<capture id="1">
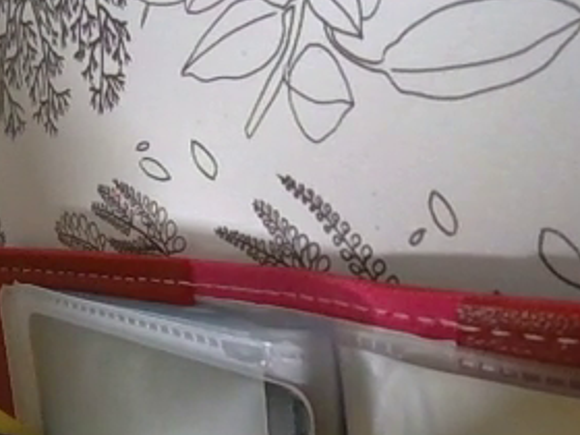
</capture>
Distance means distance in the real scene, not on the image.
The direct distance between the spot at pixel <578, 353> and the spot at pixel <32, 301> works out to 89 millimeters.
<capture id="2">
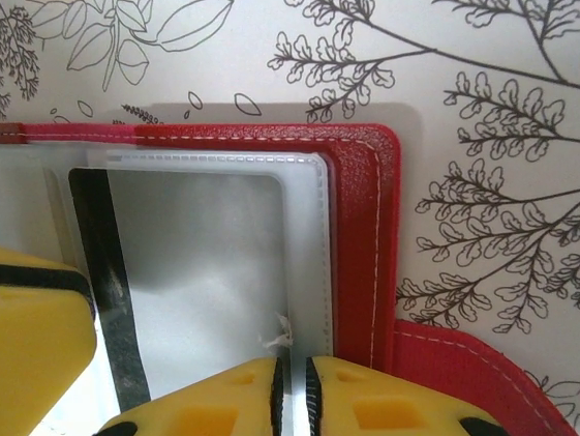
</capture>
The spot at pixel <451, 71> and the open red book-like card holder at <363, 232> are 33 millimeters apart.
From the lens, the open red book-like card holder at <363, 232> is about 79 millimeters away.
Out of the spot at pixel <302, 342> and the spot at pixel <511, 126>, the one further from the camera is the spot at pixel <302, 342>.
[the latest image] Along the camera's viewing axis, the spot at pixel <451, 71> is 69 millimeters out.
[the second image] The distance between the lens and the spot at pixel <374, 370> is 80 millimeters.
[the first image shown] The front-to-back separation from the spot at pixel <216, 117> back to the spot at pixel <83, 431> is 26 millimeters.
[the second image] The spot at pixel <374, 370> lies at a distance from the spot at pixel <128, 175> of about 70 millimeters.
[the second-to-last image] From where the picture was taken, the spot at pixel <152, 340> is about 107 millimeters away.
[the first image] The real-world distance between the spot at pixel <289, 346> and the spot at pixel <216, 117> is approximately 29 millimeters.
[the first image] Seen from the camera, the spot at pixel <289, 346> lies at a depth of 87 millimeters.
